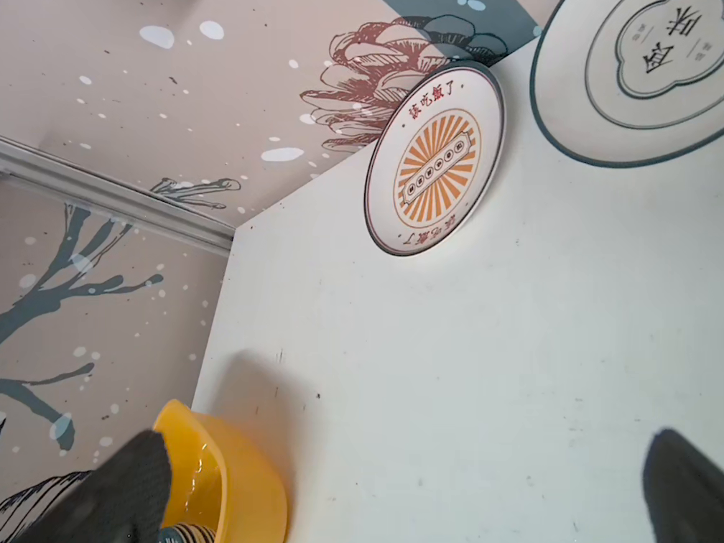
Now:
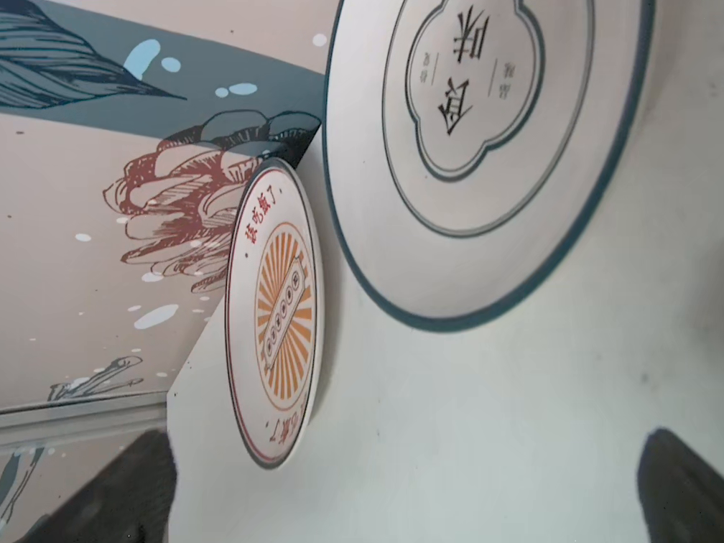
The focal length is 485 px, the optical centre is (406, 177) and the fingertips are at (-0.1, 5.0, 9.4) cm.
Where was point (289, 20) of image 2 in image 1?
out of view
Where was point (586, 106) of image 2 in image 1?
out of view
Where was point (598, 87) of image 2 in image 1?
out of view
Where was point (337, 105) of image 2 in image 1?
[553, 38]
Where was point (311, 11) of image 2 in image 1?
out of view
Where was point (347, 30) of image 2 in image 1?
out of view
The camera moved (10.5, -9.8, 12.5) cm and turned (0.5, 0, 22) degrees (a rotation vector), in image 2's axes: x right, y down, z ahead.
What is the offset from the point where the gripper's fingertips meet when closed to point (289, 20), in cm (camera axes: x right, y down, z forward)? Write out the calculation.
In image 1: out of view, so can't triangulate
Depth ≈ 26.6 cm
Right of the camera ≈ -6.5 cm
Down from the camera ≈ -8.1 cm
From the fingertips = (right, down, depth) − fingertips = (-6.5, -8.1, 26.6) − (-0.1, 5.0, 9.4) = (-6.4, -13.1, 17.2) cm
Between the fingers? no
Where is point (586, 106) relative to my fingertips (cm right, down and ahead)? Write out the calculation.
In image 1: out of view, so can't triangulate
Depth ≈ 13.6 cm
Right of the camera = (x − centre x) × depth / focal length = (586 − 406) × 13.6 / 485 = 5.0 cm
Down from the camera = (y − centre y) × depth / focal length = (106 − 177) × 13.6 / 485 = -2.0 cm
From the fingertips = (right, down, depth) − fingertips = (5.0, -2.0, 13.6) − (-0.1, 5.0, 9.4) = (5.1, -7.0, 4.2) cm
Between the fingers? no
